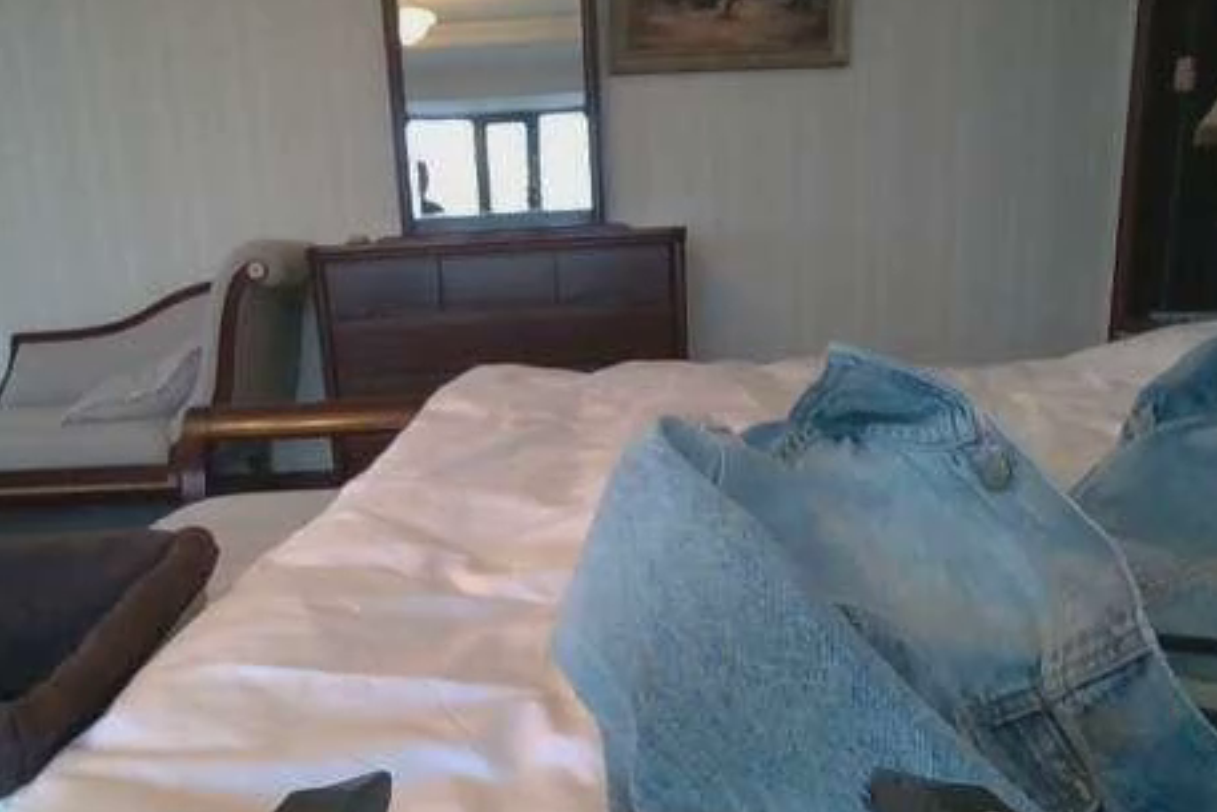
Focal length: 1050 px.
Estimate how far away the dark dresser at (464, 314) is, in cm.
322.4
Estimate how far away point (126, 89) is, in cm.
346.3
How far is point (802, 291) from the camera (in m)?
3.690
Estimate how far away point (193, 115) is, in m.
3.491
